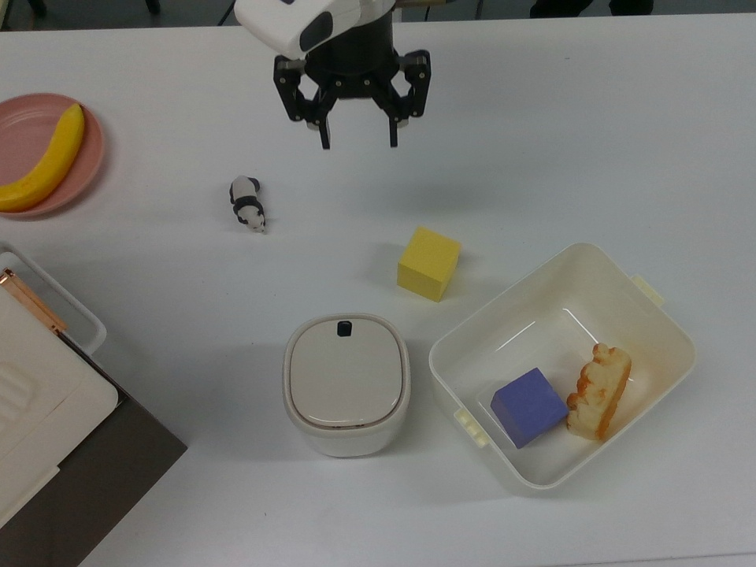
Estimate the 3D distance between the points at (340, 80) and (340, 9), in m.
0.105
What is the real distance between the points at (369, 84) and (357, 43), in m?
0.062
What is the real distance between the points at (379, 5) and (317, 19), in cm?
5.5
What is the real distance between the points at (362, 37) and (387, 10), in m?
0.031
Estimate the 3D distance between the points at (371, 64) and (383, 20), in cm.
3.9
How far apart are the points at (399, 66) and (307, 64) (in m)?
0.080
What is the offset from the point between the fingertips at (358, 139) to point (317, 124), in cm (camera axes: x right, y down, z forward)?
-3.7, -0.9, -3.1
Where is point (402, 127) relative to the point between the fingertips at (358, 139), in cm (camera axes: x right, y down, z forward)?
4.4, -0.7, -2.2
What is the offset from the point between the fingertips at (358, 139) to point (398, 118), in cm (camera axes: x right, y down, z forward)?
4.0, -1.2, -4.2
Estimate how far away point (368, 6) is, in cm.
52.3
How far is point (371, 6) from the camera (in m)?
0.525
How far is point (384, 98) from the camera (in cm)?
63.7
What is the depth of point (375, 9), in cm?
52.9
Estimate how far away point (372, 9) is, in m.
0.529
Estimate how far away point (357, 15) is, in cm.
52.4
